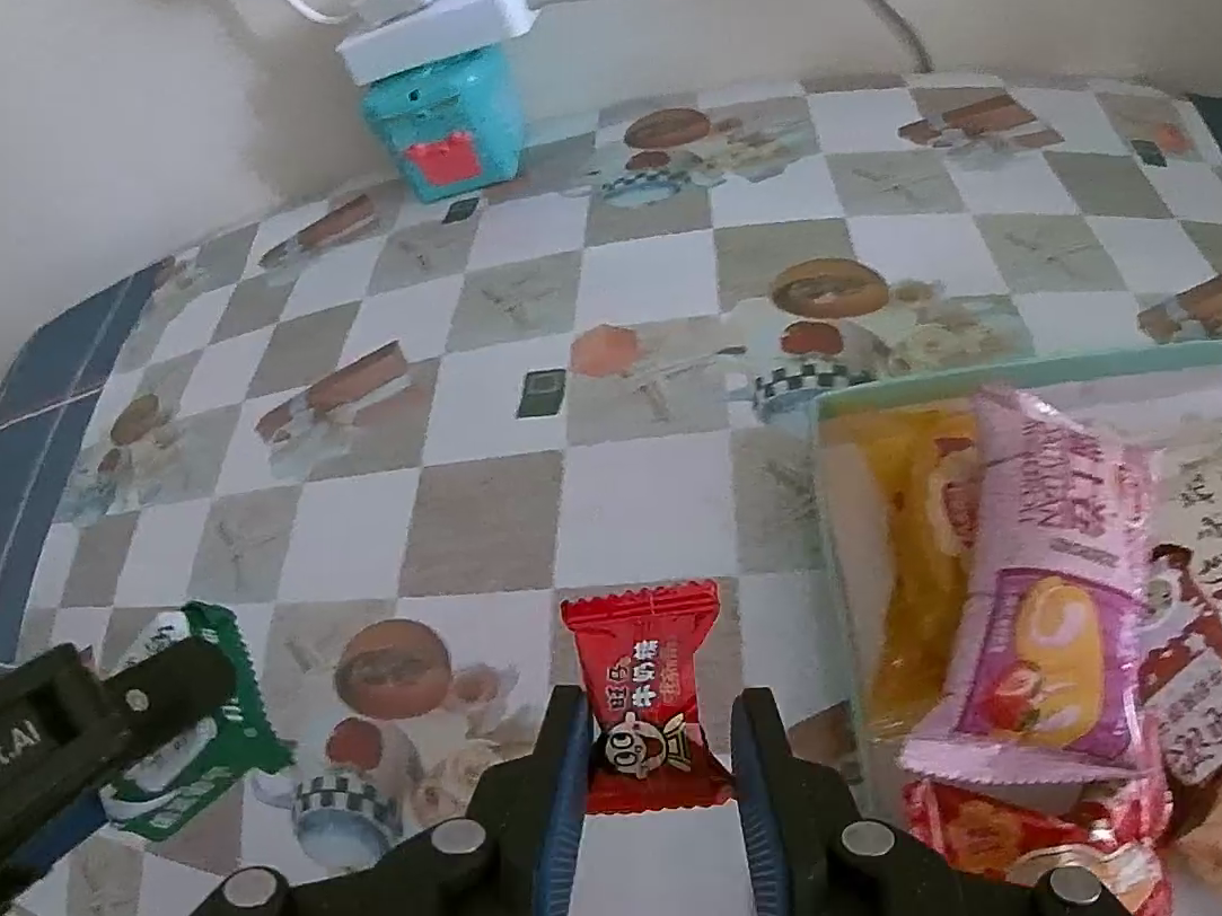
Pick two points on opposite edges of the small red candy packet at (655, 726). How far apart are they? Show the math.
Physical size ≈ 3.8 cm
Endpoints: (638, 590), (665, 806)
Apparent size = √((665 − 638)² + (806 − 590)²) = 218 px
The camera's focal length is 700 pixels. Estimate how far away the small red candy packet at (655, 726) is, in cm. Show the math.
Distance from the camera = focal length × physical size ÷ apparent size = 700 × 3.8 ÷ 218 = 12.2 cm
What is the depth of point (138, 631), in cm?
27.8
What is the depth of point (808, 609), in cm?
22.3
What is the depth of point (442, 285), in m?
0.340
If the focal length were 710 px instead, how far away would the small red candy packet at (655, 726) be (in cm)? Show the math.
Distance from the camera = focal length × physical size ÷ apparent size = 710 × 3.8 ÷ 218 = 12.4 cm
